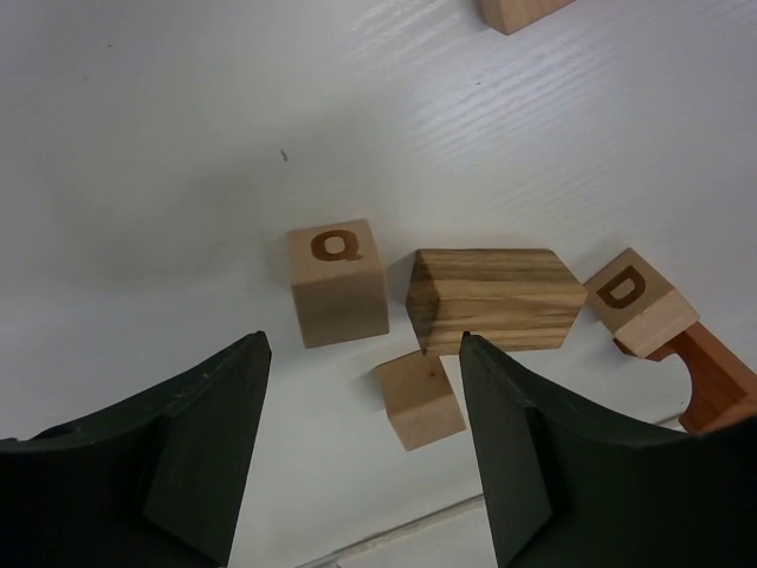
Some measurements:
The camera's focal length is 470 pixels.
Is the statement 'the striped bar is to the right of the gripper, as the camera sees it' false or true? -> True
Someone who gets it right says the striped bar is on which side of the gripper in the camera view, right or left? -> Right
